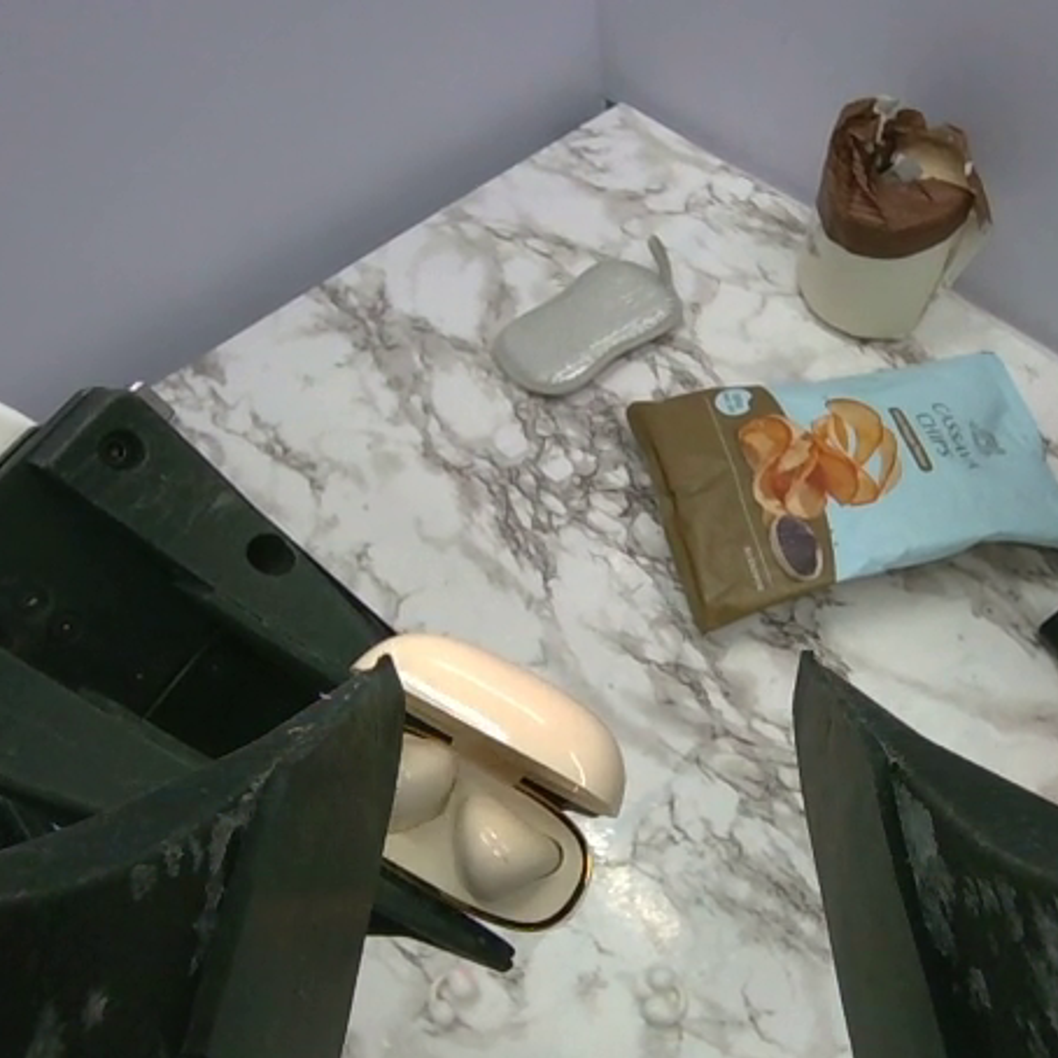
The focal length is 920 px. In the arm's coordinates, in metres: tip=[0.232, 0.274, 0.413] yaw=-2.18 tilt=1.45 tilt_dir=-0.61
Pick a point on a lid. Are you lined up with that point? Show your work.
Lid: at (509, 723)
Going straight down, the gripper lands at: (599, 710)
Offset right in the picture ≈ -0.014 m
Offset up in the picture ≈ -0.004 m
Picture right, in the arm's axes = (cos(yaw), sin(yaw)) = (cos(-2.18), sin(-2.18)) = (-0.572, -0.820)
Picture up, in the arm's axes = (-sin(yaw), cos(yaw)) = (0.820, -0.572)
Move = offset right × picture right + offset up × picture up = -0.014 × (-0.572, -0.820) + (-0.004) × (0.820, -0.572) = (0.005, 0.014) m
New position = tip + move = (0.232, 0.274) + (0.005, 0.014) = (0.237, 0.288) m
Distance to move = √(0.005² + 0.014²) = 0.015 m
Lined up (within 0.02 m)? 0.015 < 0.02, so yes
